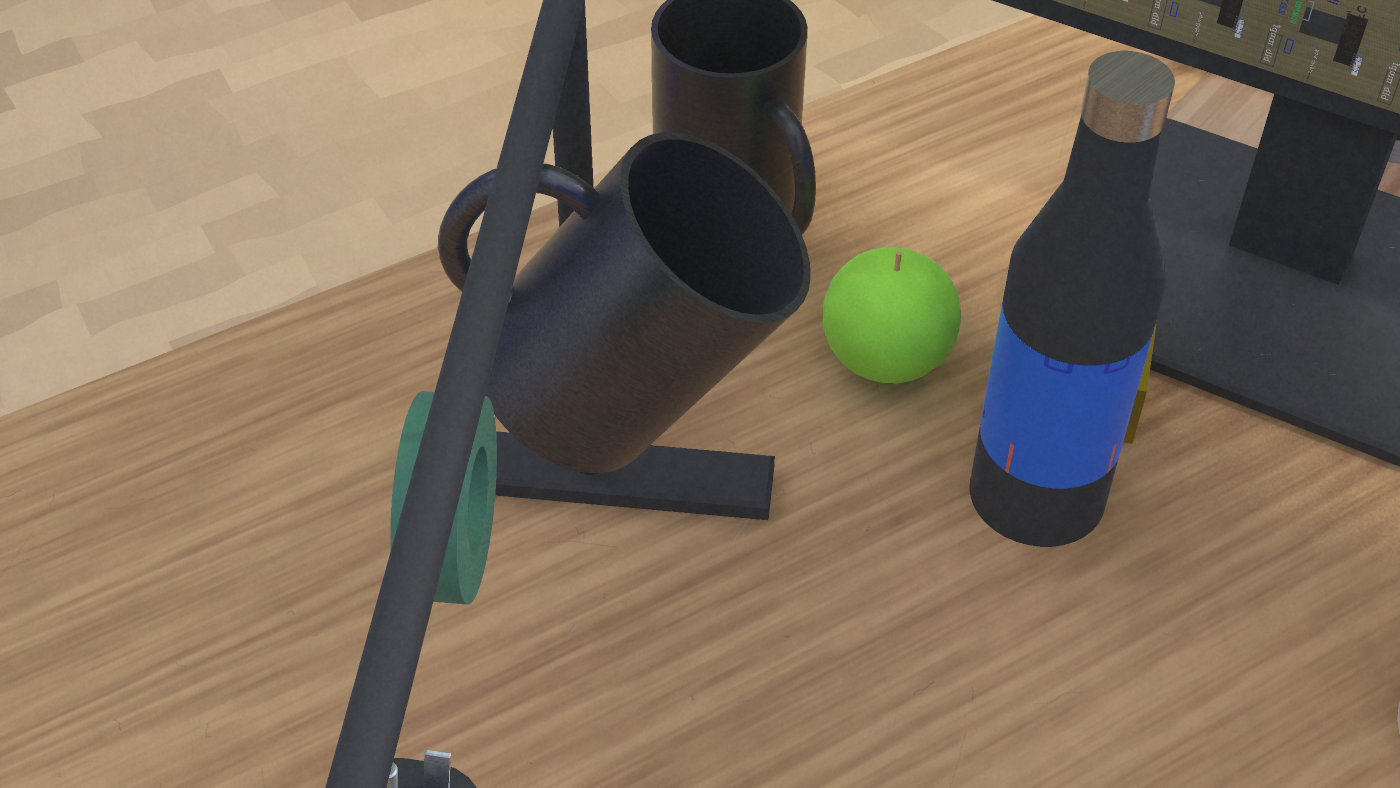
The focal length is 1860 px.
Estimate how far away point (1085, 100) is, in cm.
65.6
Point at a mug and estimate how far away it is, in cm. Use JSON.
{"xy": [738, 100], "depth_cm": 84.7}
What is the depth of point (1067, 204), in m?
0.687
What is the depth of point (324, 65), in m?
2.290
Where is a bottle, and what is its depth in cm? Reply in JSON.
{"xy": [1077, 319], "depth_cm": 70.0}
